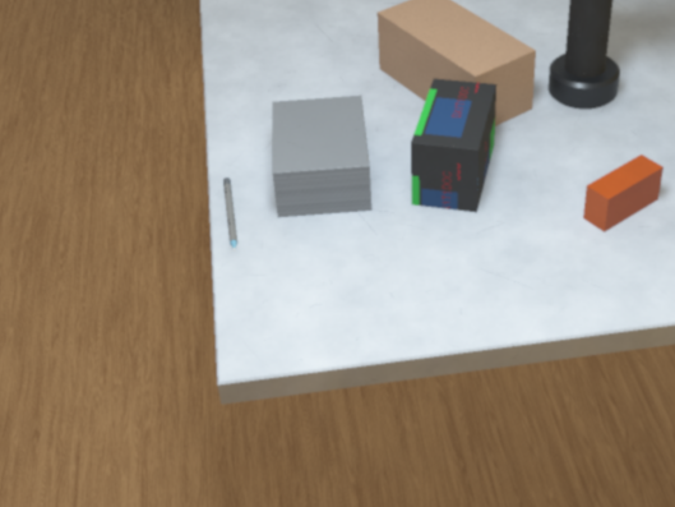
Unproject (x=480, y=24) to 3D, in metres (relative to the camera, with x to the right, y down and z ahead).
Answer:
(0.167, -0.267, 1.273)

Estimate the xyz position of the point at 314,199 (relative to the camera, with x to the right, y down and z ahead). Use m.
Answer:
(-0.024, -0.056, 1.140)

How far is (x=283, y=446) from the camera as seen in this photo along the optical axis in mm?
2046

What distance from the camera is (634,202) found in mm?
1113

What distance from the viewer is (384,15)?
4.270 ft

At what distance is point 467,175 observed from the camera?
1.112m

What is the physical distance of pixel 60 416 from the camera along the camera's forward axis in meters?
2.133

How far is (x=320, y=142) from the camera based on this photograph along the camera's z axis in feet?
3.773

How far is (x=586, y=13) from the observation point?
1.206 metres

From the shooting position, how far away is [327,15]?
1.473 meters

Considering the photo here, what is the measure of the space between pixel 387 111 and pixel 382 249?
24.8 cm

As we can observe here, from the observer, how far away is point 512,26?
1425mm

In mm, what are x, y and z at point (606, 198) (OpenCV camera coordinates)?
(266, -54, 1080)

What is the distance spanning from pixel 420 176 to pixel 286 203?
0.142 metres
